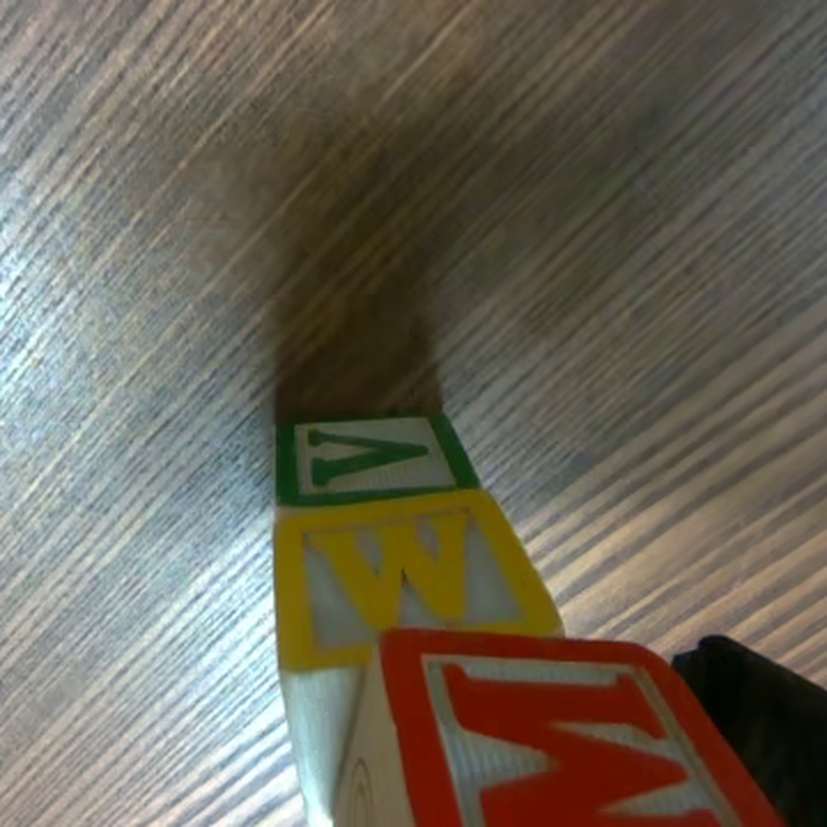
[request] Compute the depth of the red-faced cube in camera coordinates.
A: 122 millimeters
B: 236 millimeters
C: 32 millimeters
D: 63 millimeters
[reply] D
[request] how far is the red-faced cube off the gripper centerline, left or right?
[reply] 17 millimeters to the right
